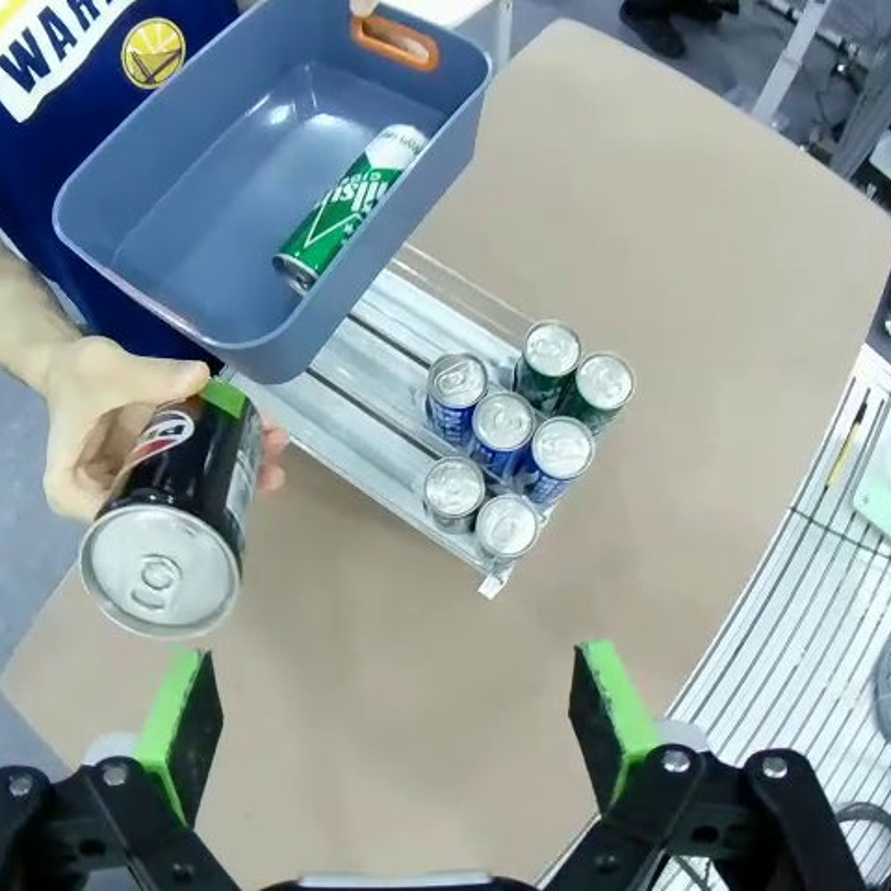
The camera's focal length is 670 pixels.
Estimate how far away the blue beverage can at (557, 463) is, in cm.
54.3
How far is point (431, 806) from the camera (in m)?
0.602
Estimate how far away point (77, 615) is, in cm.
67.3
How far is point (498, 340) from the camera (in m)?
0.707
